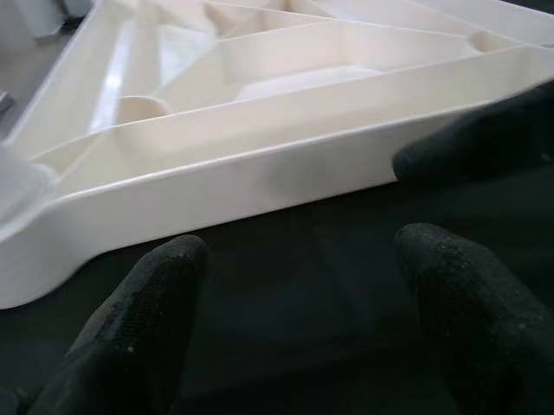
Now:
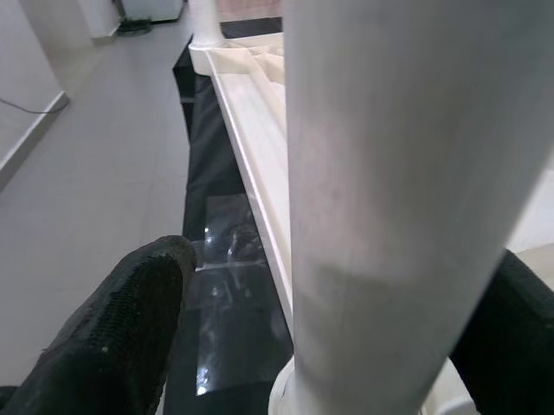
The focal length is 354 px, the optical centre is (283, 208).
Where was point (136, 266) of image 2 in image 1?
on the gripper
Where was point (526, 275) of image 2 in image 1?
on the gripper
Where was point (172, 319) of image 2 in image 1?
on the gripper
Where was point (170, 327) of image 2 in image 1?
on the gripper
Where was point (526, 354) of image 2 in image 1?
on the gripper
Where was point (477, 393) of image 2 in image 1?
on the gripper
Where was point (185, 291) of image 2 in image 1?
on the gripper
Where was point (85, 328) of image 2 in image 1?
on the gripper
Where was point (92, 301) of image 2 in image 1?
on the gripper
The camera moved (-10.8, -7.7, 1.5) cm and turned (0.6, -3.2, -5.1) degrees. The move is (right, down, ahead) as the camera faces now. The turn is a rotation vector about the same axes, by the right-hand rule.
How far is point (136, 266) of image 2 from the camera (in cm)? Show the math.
Same point in image 1: it moves with the camera, so can't triangulate
Depth by eye ≈ 7.5 cm
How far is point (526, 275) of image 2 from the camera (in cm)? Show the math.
Same point in image 1: it moves with the camera, so can't triangulate
Depth by eye ≈ 6.8 cm
